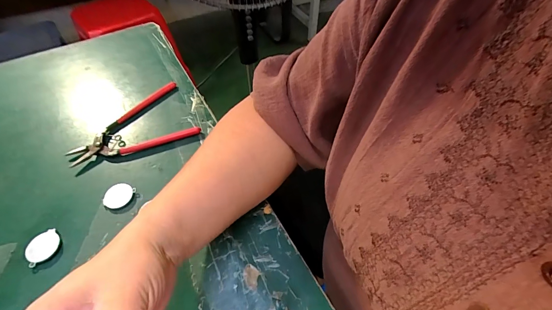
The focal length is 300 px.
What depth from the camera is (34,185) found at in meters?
0.336

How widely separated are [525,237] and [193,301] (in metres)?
0.240

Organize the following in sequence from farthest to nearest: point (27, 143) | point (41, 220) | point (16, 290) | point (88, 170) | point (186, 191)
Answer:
point (27, 143), point (88, 170), point (41, 220), point (16, 290), point (186, 191)

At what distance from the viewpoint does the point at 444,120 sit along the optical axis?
180 mm

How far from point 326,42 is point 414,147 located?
0.381ft

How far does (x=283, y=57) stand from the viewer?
34.5cm

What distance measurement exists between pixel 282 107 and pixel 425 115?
132 millimetres

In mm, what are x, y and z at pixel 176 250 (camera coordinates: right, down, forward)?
(-73, 71, 217)

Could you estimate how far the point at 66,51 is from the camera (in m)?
0.502

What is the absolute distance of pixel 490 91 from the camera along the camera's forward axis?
6.35 inches

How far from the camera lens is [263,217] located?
11.91 inches

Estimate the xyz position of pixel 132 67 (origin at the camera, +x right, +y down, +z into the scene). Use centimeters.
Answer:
(-22.8, -13.9, 46.8)

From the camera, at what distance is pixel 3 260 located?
0.922 ft

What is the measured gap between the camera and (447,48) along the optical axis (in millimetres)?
175

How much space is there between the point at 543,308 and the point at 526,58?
121 millimetres

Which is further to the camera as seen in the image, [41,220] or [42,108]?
[42,108]

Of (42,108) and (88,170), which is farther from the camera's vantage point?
(42,108)

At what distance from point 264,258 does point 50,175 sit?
0.271 meters

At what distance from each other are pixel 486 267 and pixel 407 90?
0.369ft

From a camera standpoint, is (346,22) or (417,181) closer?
(417,181)

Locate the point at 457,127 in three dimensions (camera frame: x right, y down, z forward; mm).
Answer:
(107, -16, 174)

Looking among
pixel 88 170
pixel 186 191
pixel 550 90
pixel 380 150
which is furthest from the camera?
pixel 88 170

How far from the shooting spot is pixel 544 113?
0.457 feet
